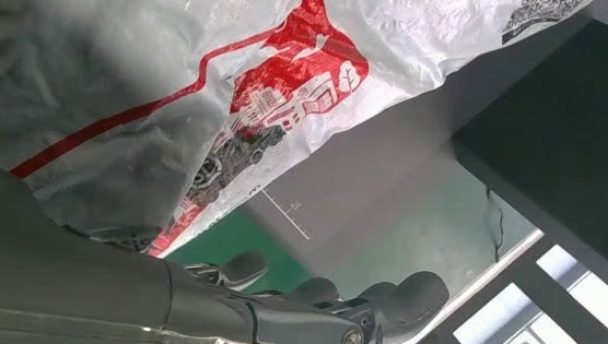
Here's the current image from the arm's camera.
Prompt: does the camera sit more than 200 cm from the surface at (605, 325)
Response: Yep

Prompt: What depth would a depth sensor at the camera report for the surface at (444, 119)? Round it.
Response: It's roughly 33 cm from the lens.

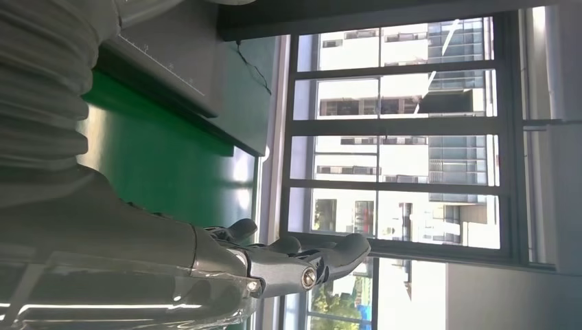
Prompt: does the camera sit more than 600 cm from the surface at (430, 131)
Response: Nope

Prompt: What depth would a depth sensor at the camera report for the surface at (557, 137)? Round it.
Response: It's roughly 224 cm from the lens.

